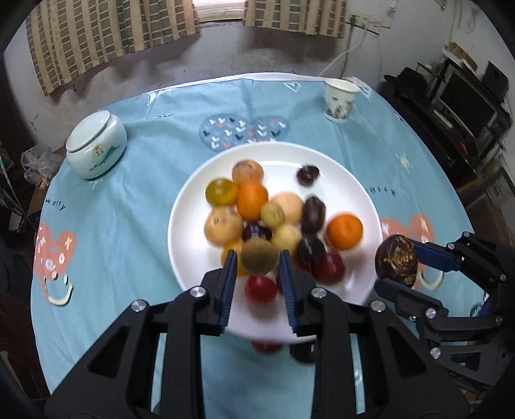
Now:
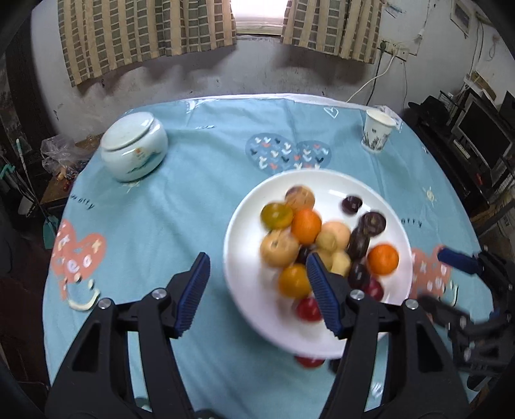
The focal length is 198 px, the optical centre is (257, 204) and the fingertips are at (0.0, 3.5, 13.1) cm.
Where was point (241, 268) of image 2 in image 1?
[187, 249]
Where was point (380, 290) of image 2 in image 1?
[341, 266]
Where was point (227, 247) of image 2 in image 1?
[171, 228]
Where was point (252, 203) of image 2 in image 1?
[198, 182]
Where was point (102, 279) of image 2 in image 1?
[74, 273]
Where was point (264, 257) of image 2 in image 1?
[207, 235]
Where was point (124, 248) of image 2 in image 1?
[90, 241]
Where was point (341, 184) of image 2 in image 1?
[295, 155]
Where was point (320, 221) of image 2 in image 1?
[266, 193]
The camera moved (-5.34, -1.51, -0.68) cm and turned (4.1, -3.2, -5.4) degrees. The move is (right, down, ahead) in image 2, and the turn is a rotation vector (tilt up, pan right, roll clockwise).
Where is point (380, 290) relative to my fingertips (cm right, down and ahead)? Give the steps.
In image 1: (341, 266)
Lens distortion: too large to triangulate
Depth by eye ≈ 17.9 cm
Right of the camera ≈ 14.1 cm
Down from the camera ≈ 9.8 cm
Offset = (right, down, depth) - fingertips = (14.1, 9.8, 17.9) - (0.0, 3.5, 13.1) = (14.1, 6.3, 4.8) cm
If I closed now, would that point be between the fingertips? no
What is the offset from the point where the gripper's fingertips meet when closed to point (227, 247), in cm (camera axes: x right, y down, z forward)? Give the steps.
In image 1: (171, 228)
Lens distortion: too large to triangulate
Depth by eye ≈ 21.5 cm
Right of the camera = (x - centre x) · depth / focal length = (227 - 257) · 21.5 / 198 = -3.3 cm
Down from the camera = (y - centre y) · depth / focal length = (247 - 204) · 21.5 / 198 = 4.7 cm
Offset = (right, down, depth) - fingertips = (-3.3, 4.7, 21.5) - (0.0, 3.5, 13.1) = (-3.3, 1.2, 8.4) cm
If I closed now, would that point be between the fingertips? no
